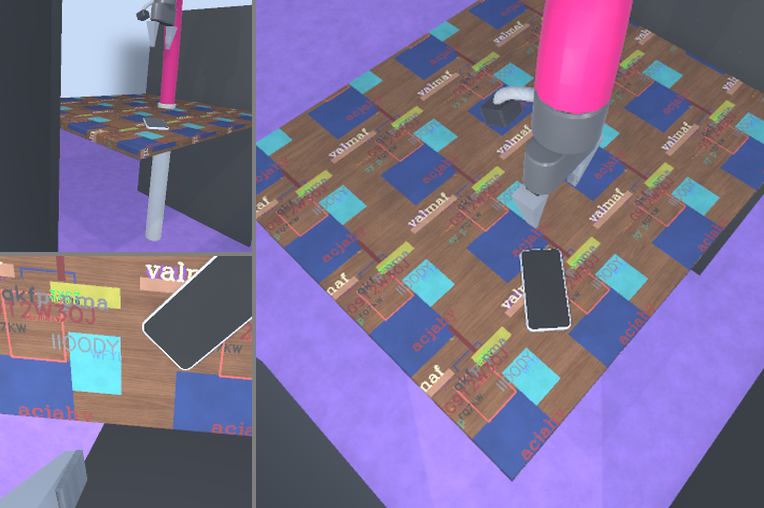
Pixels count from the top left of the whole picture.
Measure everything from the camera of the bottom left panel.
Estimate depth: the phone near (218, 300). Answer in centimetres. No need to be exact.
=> approximately 34 centimeters
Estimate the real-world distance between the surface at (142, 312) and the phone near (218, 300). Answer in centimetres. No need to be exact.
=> approximately 8 centimeters
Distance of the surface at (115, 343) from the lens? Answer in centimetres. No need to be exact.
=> approximately 40 centimeters
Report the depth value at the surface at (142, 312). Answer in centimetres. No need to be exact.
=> approximately 38 centimeters
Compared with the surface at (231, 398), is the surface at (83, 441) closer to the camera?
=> no
